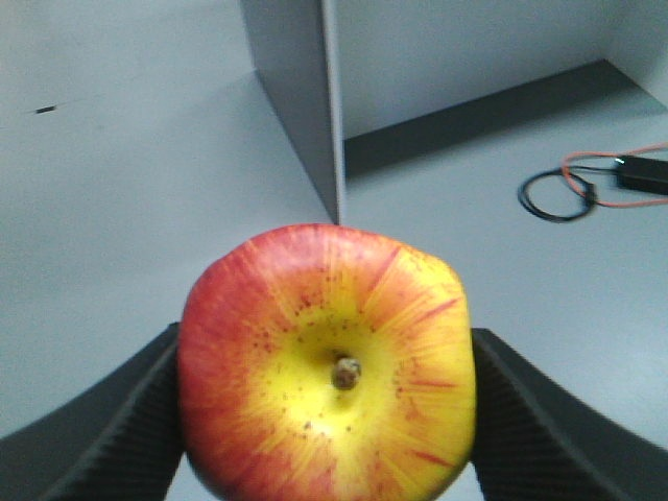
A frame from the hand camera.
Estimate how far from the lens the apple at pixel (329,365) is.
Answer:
Roughly 0.10 m.
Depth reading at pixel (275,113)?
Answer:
Pixel (275,113) sits about 1.69 m away.
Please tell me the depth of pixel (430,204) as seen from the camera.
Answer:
Somewhere near 1.43 m.
